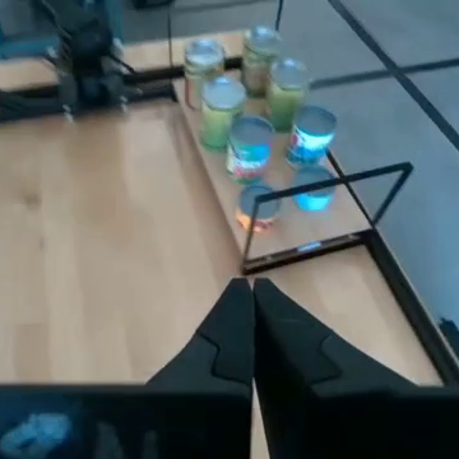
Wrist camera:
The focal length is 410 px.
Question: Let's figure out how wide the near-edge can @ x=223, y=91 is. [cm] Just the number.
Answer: 5.8

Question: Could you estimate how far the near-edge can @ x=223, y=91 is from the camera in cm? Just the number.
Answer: 62.2

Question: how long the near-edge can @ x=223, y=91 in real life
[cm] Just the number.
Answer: 11.2

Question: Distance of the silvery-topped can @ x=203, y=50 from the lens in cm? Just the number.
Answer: 67.4

